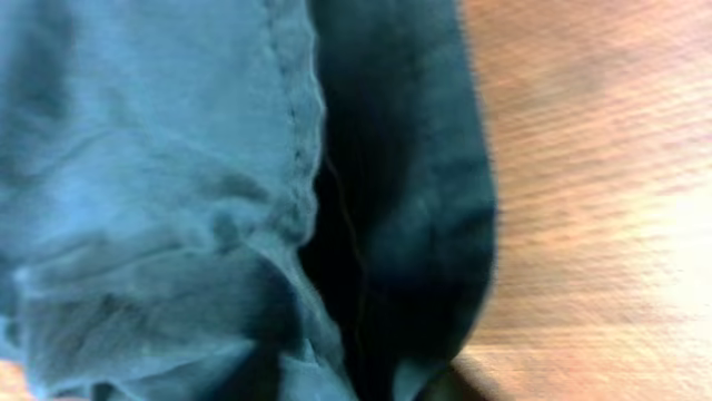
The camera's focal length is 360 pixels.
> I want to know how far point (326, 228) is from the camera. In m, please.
0.13 m.
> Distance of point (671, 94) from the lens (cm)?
9 cm.
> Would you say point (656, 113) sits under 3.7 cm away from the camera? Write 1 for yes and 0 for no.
0
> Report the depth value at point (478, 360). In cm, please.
13 cm.
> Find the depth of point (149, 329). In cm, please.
17 cm.
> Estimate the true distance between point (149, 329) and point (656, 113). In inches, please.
8 in.
